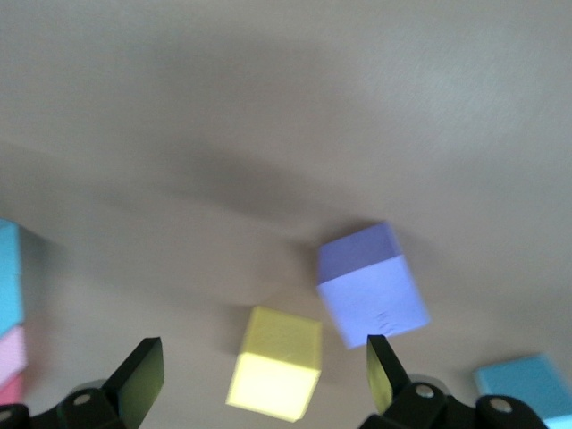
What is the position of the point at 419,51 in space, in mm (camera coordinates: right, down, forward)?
(87, -109, 228)

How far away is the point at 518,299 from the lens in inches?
11.40

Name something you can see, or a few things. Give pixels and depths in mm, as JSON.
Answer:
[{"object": "loose purple block", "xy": [371, 282], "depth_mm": 235}]

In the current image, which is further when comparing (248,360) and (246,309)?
(246,309)

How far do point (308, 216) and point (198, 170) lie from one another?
9.6cm

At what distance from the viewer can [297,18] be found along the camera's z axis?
228 mm

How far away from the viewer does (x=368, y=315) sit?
0.803 ft

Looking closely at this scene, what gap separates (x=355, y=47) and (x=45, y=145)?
0.26m

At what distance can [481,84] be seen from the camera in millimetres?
231

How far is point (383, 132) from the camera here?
0.821 feet

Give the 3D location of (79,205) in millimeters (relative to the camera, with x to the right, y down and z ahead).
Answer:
(-183, -10, 302)

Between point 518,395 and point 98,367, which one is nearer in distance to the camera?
point 518,395

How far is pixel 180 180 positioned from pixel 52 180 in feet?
0.38

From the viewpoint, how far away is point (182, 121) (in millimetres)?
264

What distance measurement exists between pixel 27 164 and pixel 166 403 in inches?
11.31

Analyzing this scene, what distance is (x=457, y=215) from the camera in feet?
0.88

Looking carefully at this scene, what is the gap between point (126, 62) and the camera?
0.824 ft

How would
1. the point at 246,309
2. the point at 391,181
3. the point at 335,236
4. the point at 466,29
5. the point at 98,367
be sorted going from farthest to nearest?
the point at 98,367
the point at 246,309
the point at 335,236
the point at 391,181
the point at 466,29
